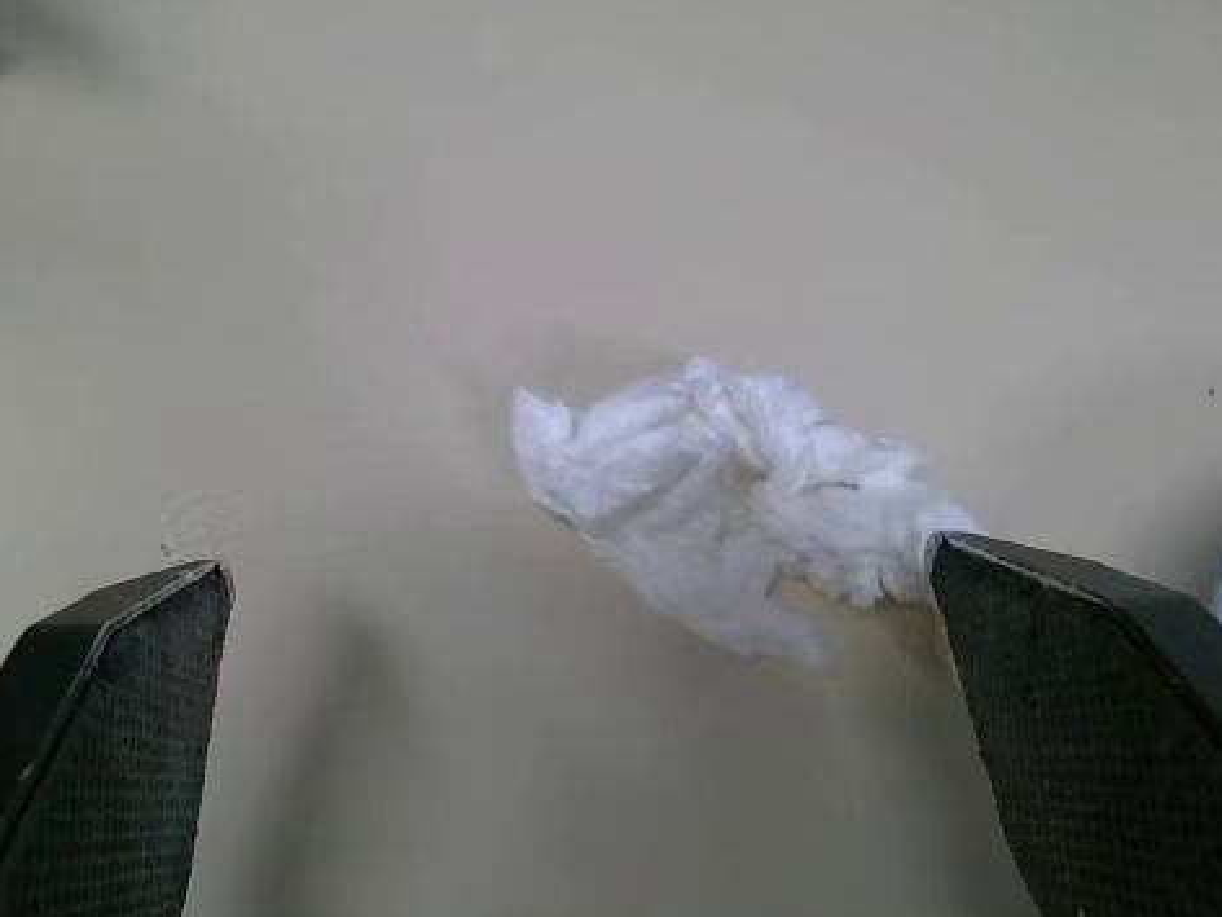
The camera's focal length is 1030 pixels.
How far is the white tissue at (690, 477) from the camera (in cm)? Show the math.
True size ≈ 5.3 cm
Endpoints: (552, 402), (917, 602)
Size in the image = √((917 − 552)² + (602 − 402)²) = 416 px
Distance = focal length × true size / size in the image = 1030 × 5.3 / 416 = 13.1 cm
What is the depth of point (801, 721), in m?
0.12
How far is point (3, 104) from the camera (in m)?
0.20
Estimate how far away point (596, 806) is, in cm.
11.7
